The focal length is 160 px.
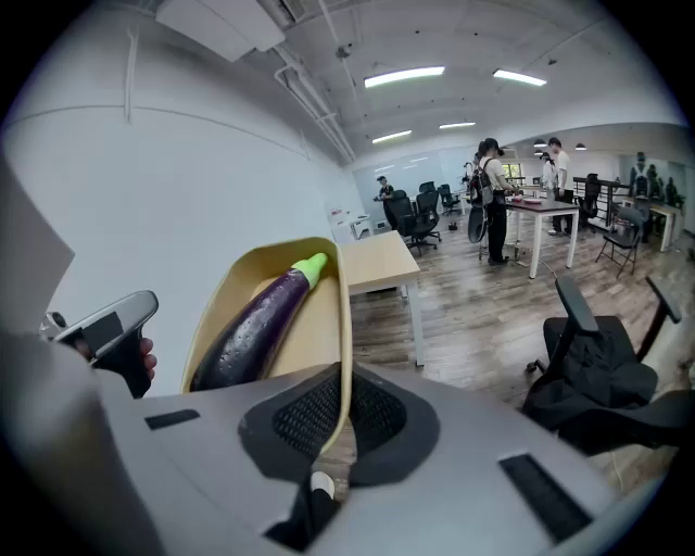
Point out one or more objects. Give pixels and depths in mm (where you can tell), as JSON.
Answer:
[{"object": "dark purple eggplant", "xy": [257, 320]}, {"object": "light wooden table", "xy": [380, 261], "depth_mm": 897}, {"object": "shallow yellow tray", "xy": [339, 316]}]

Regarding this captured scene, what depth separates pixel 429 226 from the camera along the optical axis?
247.4 cm

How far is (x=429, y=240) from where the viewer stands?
3018 millimetres

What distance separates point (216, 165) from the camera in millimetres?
774

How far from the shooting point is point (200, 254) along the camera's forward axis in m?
0.685

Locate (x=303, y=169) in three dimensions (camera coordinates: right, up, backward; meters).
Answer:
(-0.636, 1.553, -2.029)

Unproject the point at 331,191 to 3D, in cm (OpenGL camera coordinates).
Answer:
(-33.6, 177.5, -307.3)

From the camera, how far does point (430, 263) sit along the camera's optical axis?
2197 millimetres

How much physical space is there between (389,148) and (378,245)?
188.57 inches

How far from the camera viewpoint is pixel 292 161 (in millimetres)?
1769

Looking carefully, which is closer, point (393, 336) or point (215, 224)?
point (215, 224)

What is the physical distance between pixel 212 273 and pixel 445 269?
2.305 m

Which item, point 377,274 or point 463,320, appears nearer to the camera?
point 377,274

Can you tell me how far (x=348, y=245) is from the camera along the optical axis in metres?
1.504

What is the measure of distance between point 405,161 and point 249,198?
16.394 ft

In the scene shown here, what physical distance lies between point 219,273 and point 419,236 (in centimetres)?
284.8

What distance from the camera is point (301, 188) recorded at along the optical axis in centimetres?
189.1

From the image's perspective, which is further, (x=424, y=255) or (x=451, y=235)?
(x=451, y=235)
